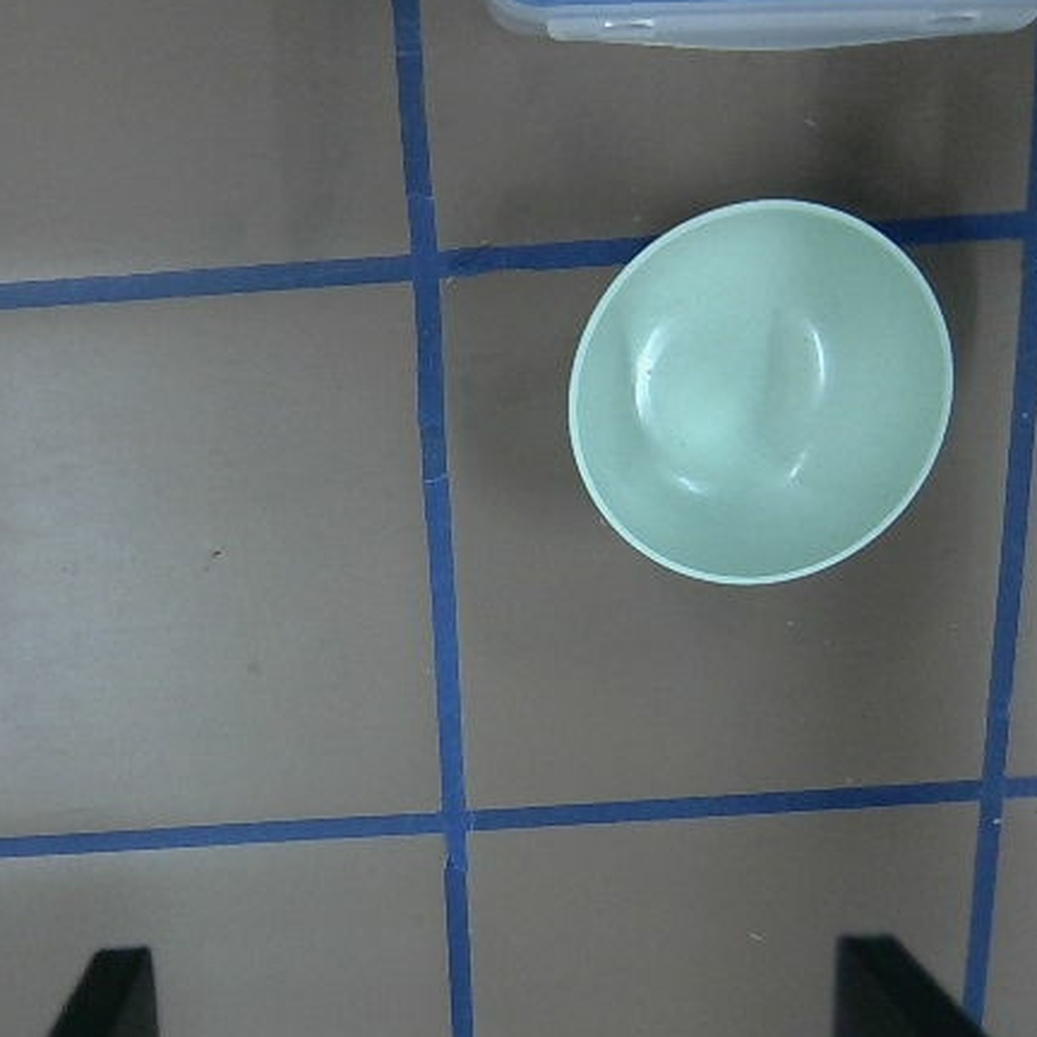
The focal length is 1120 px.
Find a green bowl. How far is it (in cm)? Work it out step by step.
Pixel: (762, 370)
Edges: (760, 202), (760, 582)
Size in pixels = 582 - 202 = 380 px
True size ≈ 13.4 cm
Depth = focal length * true size / size in pixels = 1120 * 13.4 / 380 = 39.5 cm
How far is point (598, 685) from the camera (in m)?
0.479
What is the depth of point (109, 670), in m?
0.477
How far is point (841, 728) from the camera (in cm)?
48.4
